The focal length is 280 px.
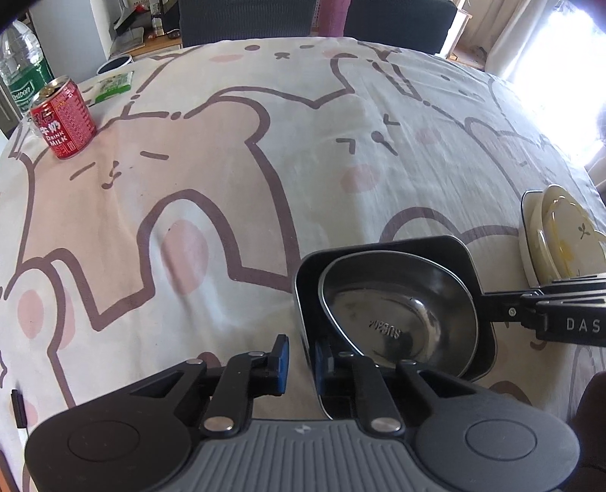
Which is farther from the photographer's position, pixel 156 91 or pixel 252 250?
pixel 156 91

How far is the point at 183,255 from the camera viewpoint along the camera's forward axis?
0.208m

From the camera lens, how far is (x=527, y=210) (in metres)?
0.222

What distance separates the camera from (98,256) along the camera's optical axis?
198mm

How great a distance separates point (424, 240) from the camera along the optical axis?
0.173 meters

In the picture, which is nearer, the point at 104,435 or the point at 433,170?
the point at 104,435

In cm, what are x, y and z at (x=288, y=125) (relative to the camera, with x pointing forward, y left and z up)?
(27.0, 1.5, 16.1)

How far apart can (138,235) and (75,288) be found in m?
0.076

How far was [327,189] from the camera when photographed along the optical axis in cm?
24.5

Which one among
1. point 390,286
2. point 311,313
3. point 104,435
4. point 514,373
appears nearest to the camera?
point 104,435

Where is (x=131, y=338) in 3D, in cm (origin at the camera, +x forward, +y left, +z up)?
(18.1, 12.8, -4.7)

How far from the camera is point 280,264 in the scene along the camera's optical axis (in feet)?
0.706

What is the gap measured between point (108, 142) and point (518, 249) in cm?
48.6

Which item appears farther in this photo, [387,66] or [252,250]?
[387,66]

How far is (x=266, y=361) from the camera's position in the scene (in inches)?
4.04

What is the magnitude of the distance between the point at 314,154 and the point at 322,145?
17 mm

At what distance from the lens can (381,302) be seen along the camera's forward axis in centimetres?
19.0

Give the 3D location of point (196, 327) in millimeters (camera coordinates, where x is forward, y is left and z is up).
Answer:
(191, 75, -36)

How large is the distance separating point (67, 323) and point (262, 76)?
35.8cm

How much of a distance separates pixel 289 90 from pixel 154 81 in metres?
0.195

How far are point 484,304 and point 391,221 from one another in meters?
0.113

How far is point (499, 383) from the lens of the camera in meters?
0.202

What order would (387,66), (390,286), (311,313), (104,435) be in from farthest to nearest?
(387,66) > (390,286) > (311,313) > (104,435)
